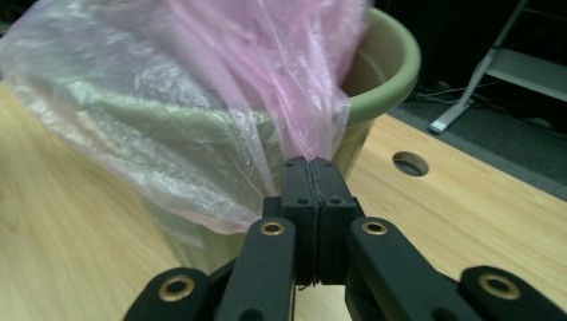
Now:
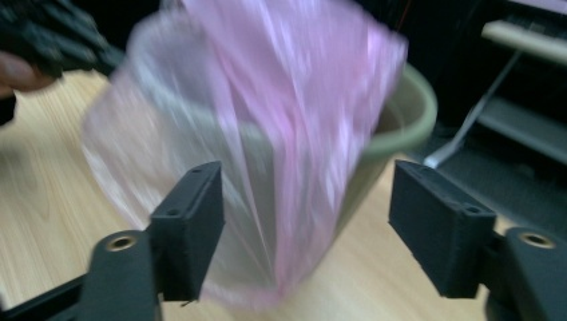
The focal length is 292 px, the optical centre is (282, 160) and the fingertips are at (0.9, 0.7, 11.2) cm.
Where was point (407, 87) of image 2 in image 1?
[385, 37]
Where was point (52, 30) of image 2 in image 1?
out of view
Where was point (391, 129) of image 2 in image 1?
[372, 87]
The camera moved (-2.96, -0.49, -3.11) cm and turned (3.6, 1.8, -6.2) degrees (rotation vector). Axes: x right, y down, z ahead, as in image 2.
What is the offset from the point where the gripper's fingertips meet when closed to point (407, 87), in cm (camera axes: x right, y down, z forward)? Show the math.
Match in image 1: (385, 37)
Lens distortion: small
Corrected for the turn = (385, 37) rotated by (-3.6, -1.8, 6.2) degrees = (384, 70)
Shift in x = 384 - 407 = -23 px
Pixels from centre = 384 - 282 = 102 px
Depth = (focal length * move right - pixels from centre * move ahead) / shift = (292 * (-2.96) - 102 * (-3.11)) / (-23) = (-864.32 - (-317.22)) / (-23) = -547.1 / (-23) = 23.8 cm
Right of the camera = (x - centre x) * depth / focal length = (407 - 282) * 23.8 / 292 = 10.2 cm
Down from the camera = (y - centre y) * depth / focal length = (87 - 160) * 23.8 / 292 = -6.0 cm
Offset = (right, down, depth) - fingertips = (10.2, -6.0, 23.8) - (0.9, 0.7, 11.2) = (9.3, -6.7, 12.6) cm
If I closed now, would that point be between the fingertips? no
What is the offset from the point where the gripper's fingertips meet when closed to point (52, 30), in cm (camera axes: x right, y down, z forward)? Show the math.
Match in image 1: out of view, so can't triangulate
Depth: about 24.3 cm
Right of the camera: about -19.4 cm
Down from the camera: about -11.0 cm
Offset = (right, down, depth) - fingertips = (-19.4, -11.0, 24.3) - (0.9, 0.7, 11.2) = (-20.3, -11.7, 13.1) cm
If I closed now, would that point be between the fingertips? no
